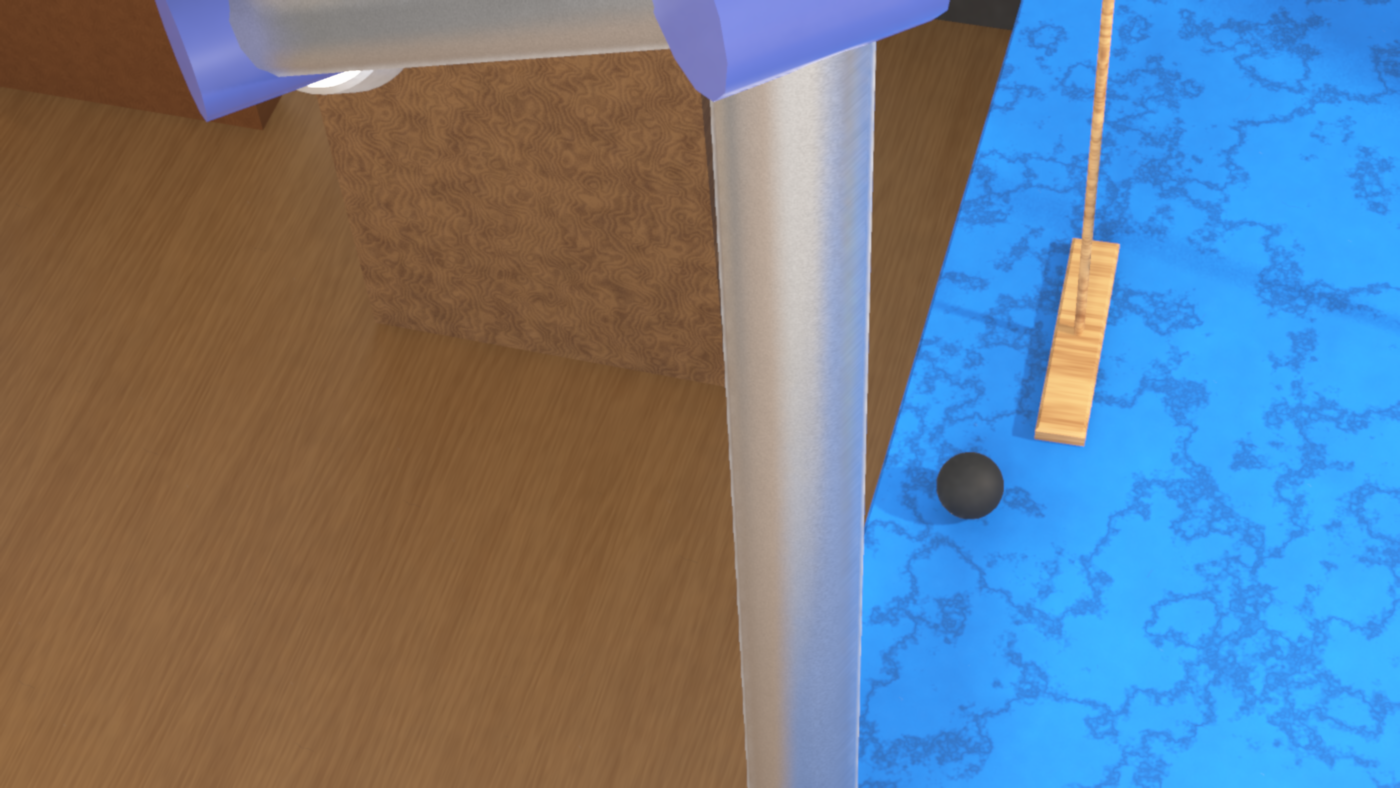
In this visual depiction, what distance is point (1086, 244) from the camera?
143.1 cm

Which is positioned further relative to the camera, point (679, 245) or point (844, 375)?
point (679, 245)

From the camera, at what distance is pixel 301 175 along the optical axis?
297.1 cm

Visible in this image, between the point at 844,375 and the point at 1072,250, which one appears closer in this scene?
the point at 844,375

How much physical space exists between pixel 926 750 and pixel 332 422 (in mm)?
1498

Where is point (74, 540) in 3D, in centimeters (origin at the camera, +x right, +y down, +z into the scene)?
(-68.3, 16.0, 264.0)

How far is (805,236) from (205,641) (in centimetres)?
193.6

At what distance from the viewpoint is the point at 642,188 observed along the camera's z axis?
2.491m

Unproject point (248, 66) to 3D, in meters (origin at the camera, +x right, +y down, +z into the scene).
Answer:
(-0.169, -0.123, 0.907)

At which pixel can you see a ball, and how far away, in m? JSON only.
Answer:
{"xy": [970, 485], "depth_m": 1.401}

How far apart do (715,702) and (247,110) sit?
1033mm

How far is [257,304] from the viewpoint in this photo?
9.321 ft

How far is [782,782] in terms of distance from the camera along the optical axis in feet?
3.291

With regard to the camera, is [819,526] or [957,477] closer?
[819,526]

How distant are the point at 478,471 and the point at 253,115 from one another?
629 mm

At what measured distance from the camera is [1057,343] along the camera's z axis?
1.494 m

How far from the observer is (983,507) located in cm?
140.6

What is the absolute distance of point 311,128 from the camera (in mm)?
3021
